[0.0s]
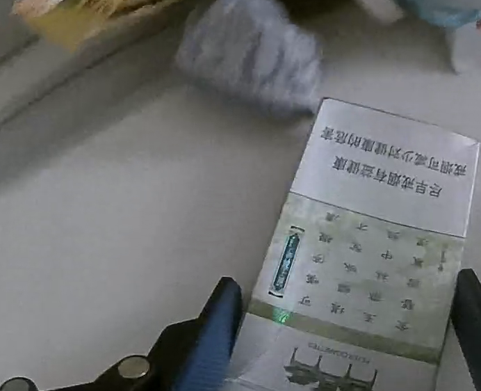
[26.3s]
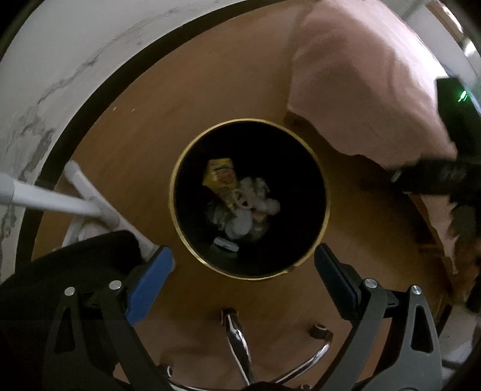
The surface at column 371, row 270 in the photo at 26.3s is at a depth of 374 millimetres.
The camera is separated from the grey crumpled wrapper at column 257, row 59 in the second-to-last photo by 137 millimetres.
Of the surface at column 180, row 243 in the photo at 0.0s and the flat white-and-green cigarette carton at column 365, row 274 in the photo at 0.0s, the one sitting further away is the surface at column 180, row 243 in the photo at 0.0s.
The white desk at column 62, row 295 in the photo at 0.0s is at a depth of 146 millimetres.
